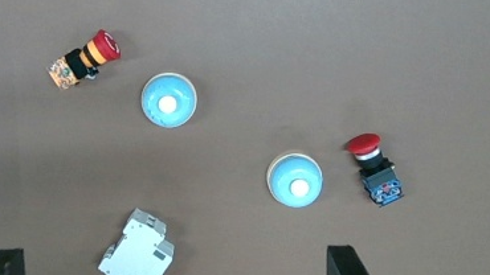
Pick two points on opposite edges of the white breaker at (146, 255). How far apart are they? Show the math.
Real span ~ 6.1 cm
Opposite edges: (119, 242), (167, 265)
Span in the image = sqrt((167 - 119)**2 + (265 - 242)**2) = 53 px
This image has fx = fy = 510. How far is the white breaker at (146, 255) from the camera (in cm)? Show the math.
Depth = focal length * real span / span in the image = 510 * 6.1 / 53 = 58.7 cm
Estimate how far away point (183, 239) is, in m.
0.620
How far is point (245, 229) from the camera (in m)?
0.618
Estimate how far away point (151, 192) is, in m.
0.615
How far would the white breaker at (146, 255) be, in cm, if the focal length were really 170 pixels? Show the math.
Depth = focal length * real span / span in the image = 170 * 6.1 / 53 = 19.6 cm
